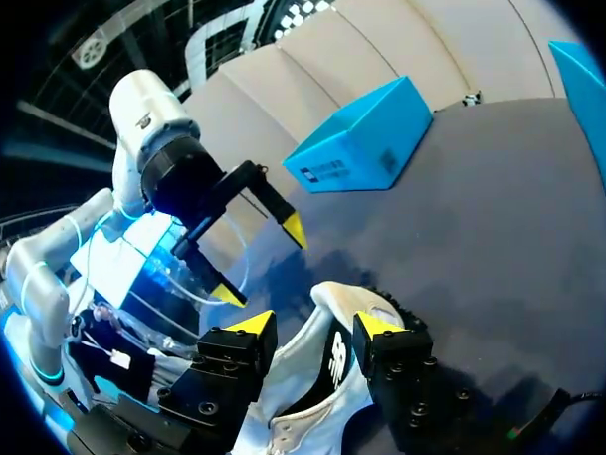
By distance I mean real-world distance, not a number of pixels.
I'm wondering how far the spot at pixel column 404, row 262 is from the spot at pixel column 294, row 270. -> 26 cm
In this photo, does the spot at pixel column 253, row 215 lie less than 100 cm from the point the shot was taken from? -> no
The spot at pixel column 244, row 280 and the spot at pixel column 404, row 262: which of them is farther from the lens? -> the spot at pixel column 244, row 280
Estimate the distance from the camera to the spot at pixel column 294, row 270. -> 45 cm
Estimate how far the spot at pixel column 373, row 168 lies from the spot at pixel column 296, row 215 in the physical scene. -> 23 cm
